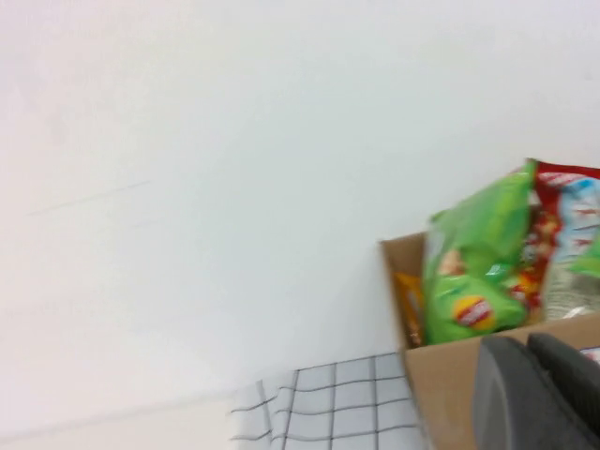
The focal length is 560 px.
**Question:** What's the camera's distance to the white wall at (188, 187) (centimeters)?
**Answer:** 63.2 cm.

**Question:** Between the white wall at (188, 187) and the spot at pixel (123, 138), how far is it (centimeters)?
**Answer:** 8.6 cm.

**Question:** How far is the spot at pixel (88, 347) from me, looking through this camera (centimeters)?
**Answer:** 72.2 cm.

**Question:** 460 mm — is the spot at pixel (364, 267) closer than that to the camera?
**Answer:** No.

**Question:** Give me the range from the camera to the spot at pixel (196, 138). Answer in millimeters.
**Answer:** 610 mm.

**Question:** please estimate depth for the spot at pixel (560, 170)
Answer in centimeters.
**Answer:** 52.0 cm.

